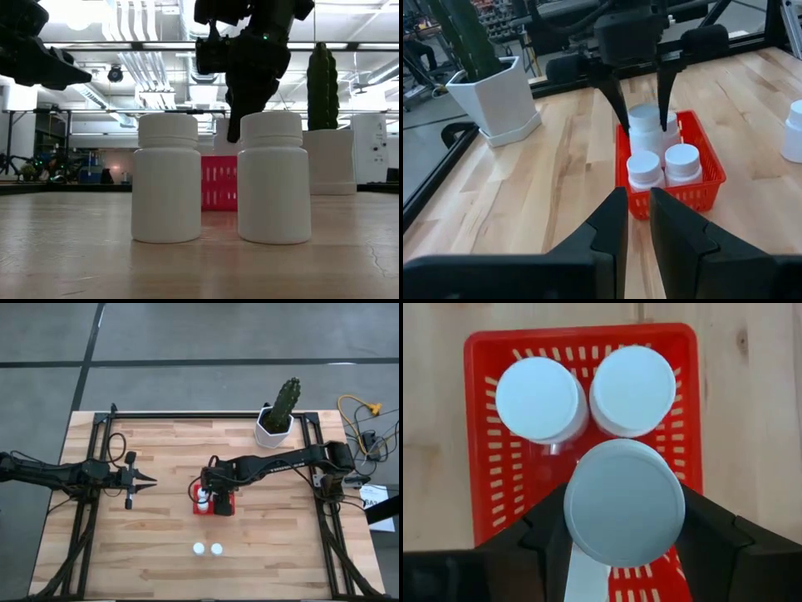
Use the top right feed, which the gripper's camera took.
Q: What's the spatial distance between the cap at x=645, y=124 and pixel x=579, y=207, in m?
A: Approx. 0.147 meters
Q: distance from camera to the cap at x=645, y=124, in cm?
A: Approx. 29.3 centimeters
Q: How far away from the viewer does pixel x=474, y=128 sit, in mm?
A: Approx. 614 millimeters
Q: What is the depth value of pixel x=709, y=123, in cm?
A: Approx. 44.1 centimeters
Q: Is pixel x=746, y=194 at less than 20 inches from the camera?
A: Yes
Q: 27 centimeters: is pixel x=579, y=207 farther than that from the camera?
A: Yes
